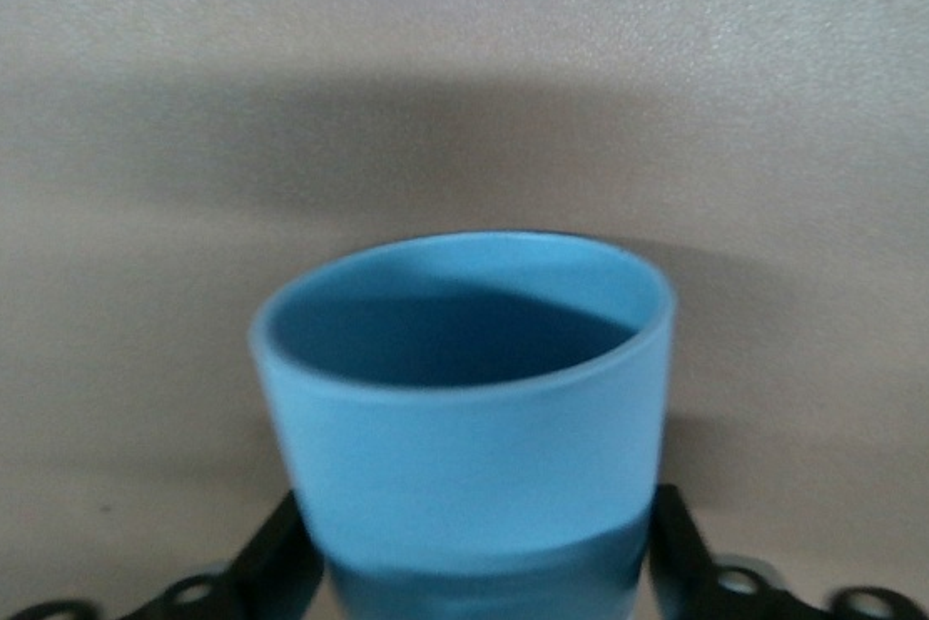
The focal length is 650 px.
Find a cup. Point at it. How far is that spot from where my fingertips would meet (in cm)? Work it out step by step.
Where the fingertips would meet: pixel (486, 513), depth: about 16.4 cm
Cup: pixel (448, 518), depth: about 10.8 cm
Ahead = object depth - fingertip depth = 10.8 - 16.4 = -5.6 cm
Right of the fingertips: about -0.3 cm
Down from the fingertips: about -2.0 cm
Total distance = sqrt(ahead^2 + right^2 + down^2) = sqrt((-5.6)^2 + (-0.3)^2 + (-2.0)^2) = 6.0 cm
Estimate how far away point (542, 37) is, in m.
0.141
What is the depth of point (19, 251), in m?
0.168
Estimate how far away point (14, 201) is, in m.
0.164
